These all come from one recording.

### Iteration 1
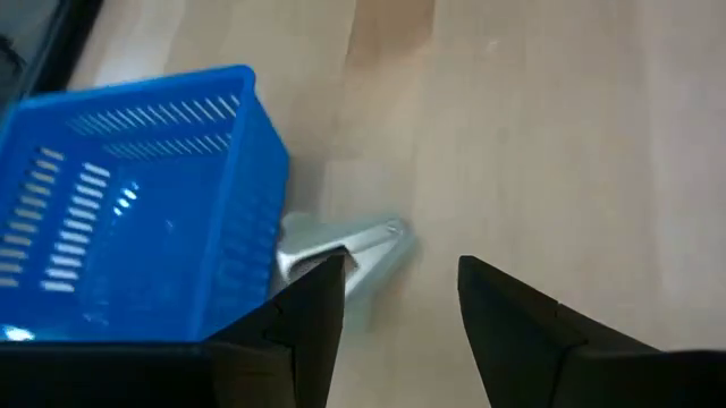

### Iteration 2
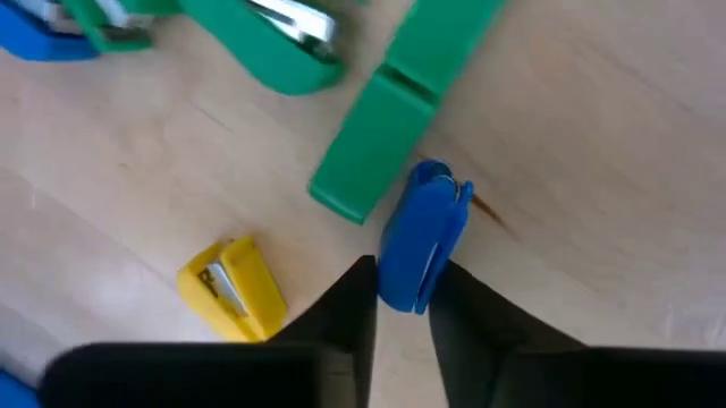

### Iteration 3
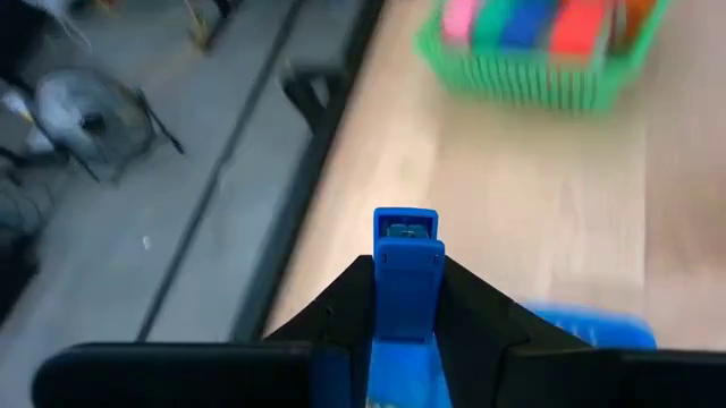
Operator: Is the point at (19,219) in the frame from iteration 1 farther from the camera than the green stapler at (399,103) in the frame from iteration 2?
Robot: Yes.
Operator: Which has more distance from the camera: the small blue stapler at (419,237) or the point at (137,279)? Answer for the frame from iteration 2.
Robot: point at (137,279)
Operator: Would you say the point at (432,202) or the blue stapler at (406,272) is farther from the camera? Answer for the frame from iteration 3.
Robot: point at (432,202)
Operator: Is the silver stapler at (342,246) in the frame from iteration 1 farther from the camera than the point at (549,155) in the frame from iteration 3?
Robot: No.
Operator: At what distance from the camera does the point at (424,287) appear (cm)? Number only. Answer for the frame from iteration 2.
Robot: 9.4
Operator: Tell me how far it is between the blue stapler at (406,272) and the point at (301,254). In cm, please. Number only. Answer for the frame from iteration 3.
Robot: 22.4
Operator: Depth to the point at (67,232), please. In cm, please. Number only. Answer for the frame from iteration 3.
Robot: 202.6
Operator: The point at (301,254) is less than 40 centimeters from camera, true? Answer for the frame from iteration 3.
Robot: Yes.
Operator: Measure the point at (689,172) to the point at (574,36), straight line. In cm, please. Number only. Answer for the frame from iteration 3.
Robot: 10.7
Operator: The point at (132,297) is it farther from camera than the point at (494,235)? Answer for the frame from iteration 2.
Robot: Yes.
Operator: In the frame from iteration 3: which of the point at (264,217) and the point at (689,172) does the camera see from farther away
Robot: point at (264,217)
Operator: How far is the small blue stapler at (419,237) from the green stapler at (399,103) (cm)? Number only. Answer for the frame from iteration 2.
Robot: 3.3
